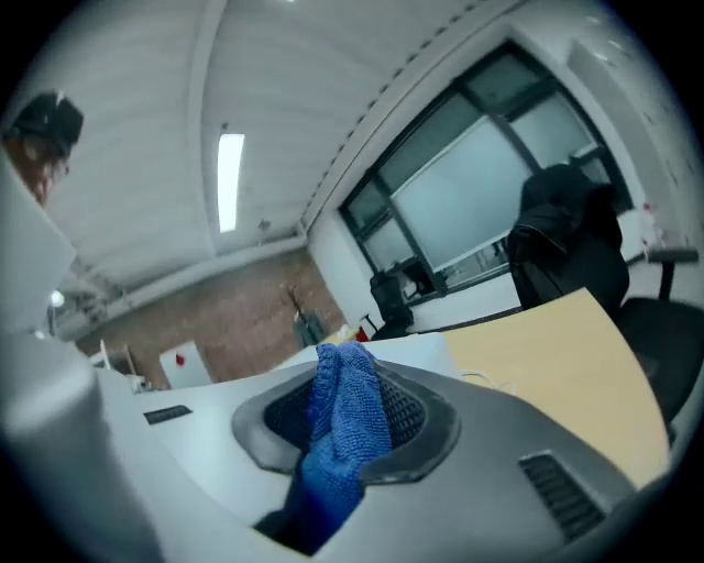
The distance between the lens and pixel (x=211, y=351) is 2.1 meters.
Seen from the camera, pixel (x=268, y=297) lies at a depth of 3.0 meters.
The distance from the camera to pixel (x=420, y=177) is 2.0 meters.
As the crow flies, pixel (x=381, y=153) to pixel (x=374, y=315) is 2.7 meters.
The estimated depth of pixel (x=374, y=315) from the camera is 3.0 meters.
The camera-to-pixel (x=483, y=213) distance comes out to 1.6 meters.
